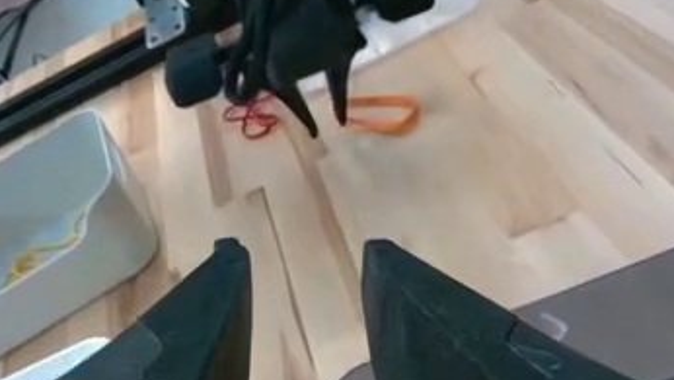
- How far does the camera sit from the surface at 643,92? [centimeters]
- approximately 42.2 centimeters
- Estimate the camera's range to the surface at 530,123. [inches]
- approximately 17.2 inches
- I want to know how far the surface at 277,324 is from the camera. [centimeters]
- approximately 39.6 centimeters
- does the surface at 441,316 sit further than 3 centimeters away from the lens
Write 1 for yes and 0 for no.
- 1
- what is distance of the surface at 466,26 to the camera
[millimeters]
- approximately 535 millimeters
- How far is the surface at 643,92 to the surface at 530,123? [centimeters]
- approximately 6.8 centimeters
